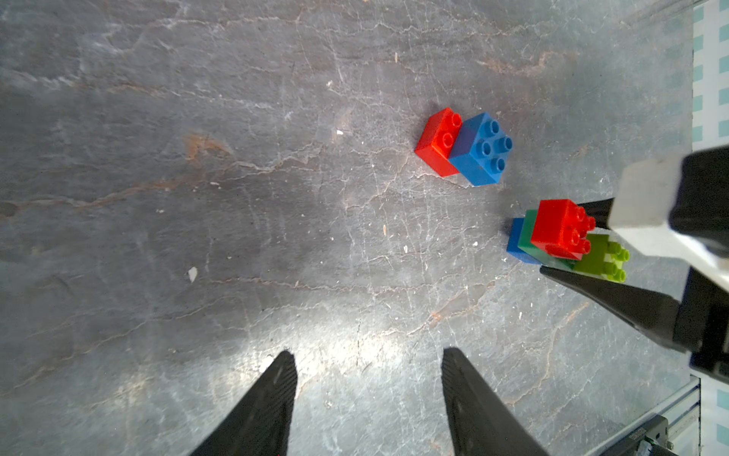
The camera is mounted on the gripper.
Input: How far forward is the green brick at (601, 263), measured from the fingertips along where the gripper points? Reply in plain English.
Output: Around 0.087 metres forward.
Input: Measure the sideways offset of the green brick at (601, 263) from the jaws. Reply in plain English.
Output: Roughly 0.167 metres right for the green brick at (601, 263).
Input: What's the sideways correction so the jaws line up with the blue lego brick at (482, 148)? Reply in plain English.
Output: Estimate: 0.072 metres right.
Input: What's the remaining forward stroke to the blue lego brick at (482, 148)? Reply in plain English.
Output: About 0.098 metres, forward only.
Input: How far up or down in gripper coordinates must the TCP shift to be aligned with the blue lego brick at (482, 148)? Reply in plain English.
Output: For the arm to point straight at the blue lego brick at (482, 148), its up/down shift in the gripper's own frame is 0.055 metres up.
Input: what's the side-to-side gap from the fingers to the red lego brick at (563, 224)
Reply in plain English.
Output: For the red lego brick at (563, 224): 0.133 metres right.
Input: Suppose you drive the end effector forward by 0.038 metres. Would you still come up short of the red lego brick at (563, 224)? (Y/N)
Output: Y
